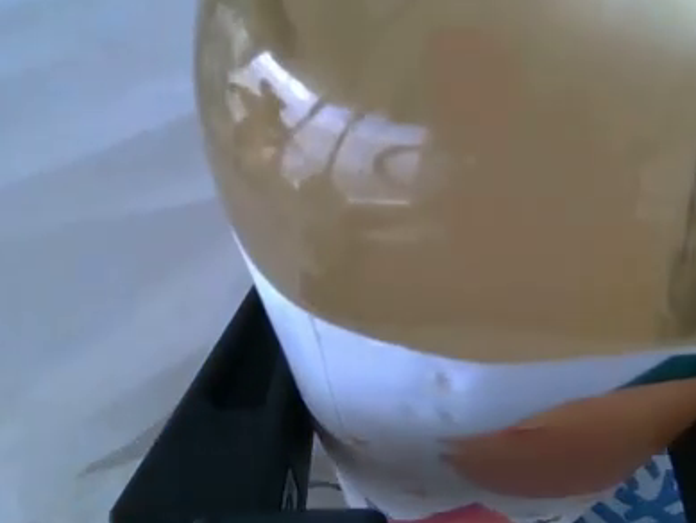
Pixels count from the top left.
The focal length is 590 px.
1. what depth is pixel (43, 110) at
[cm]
~27.7 cm
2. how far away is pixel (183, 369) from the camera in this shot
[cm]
~16.9 cm
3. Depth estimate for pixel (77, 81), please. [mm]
~281 mm
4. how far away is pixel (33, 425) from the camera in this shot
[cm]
~16.3 cm
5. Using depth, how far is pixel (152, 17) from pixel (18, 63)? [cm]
~6.6 cm
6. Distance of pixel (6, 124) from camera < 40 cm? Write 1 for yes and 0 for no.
1
